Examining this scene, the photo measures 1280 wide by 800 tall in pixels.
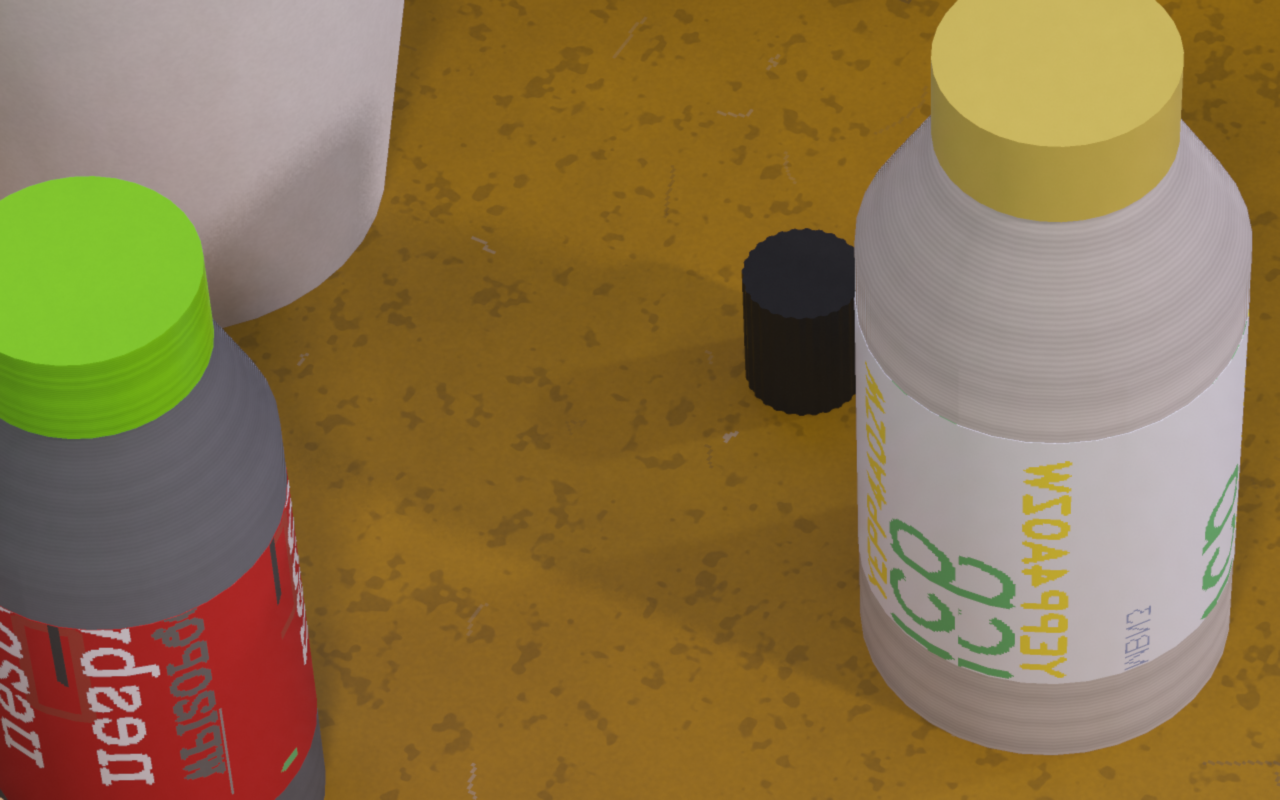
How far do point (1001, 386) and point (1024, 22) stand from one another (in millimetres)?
44

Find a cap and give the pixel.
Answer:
(800, 321)

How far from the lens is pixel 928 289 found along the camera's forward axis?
0.700 meters

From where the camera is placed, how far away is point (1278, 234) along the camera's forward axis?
810 millimetres

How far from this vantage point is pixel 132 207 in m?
0.684

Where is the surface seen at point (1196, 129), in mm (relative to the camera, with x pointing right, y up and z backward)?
(79, 38, -824)

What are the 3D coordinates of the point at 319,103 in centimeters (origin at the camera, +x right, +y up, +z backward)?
(-4.3, 4.0, -77.6)

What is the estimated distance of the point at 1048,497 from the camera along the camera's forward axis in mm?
712

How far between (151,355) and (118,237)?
0.057 ft

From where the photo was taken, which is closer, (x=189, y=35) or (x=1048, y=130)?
(x=1048, y=130)

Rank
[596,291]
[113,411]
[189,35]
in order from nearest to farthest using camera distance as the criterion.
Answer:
1. [113,411]
2. [189,35]
3. [596,291]

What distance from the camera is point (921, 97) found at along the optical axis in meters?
0.830

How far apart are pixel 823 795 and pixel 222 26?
12.6 centimetres

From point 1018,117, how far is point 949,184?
0.055 ft

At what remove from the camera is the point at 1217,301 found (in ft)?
2.304

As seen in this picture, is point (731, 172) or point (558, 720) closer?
point (558, 720)

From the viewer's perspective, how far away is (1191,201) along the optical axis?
27.50 inches

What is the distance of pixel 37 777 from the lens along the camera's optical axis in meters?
0.722
